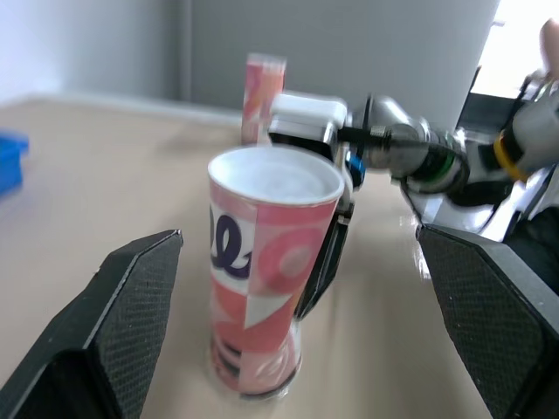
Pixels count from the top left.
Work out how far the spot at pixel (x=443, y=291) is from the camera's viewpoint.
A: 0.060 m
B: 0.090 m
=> B
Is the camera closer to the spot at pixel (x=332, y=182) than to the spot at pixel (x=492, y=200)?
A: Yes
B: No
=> A
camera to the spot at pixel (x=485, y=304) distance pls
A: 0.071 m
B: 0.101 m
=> A
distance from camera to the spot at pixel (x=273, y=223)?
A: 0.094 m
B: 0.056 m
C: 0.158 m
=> C
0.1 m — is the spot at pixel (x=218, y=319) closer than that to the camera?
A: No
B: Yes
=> A
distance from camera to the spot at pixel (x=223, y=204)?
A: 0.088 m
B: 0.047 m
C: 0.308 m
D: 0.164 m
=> D
